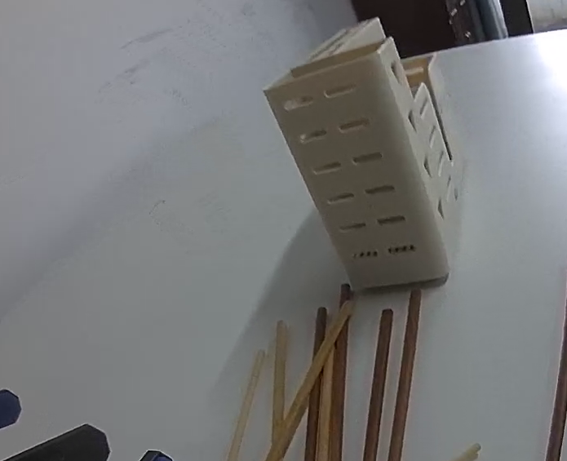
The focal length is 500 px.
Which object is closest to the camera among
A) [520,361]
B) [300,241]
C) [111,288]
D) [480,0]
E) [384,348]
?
[520,361]

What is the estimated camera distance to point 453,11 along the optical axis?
6.594 feet

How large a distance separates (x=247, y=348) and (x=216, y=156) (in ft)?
1.598

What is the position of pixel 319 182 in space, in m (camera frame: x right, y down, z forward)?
(0.019, -0.026, 0.275)

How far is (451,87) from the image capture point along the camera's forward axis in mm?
602

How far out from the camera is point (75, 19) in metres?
0.930

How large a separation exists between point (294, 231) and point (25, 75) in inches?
28.13

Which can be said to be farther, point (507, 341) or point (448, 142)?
point (448, 142)

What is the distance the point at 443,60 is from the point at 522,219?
526mm

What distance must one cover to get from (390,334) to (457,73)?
52.1 cm

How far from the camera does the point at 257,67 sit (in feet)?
4.807

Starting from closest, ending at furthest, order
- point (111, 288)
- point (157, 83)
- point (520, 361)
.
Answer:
point (520, 361) → point (111, 288) → point (157, 83)

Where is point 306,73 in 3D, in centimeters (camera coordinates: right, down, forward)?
(1.0, -8.6, 26.6)

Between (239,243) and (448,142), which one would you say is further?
(239,243)

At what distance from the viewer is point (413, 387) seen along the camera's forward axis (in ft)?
0.741

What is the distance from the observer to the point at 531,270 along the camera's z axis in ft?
0.849

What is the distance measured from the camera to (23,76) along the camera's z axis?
82.5cm

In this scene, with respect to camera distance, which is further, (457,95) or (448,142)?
(457,95)

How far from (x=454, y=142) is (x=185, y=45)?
3.323 feet

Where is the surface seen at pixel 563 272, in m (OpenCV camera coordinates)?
(0.154, 0.019, 0.247)

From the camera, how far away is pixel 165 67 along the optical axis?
3.763ft

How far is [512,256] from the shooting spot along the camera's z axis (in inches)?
10.92

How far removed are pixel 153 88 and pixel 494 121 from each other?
0.856 meters
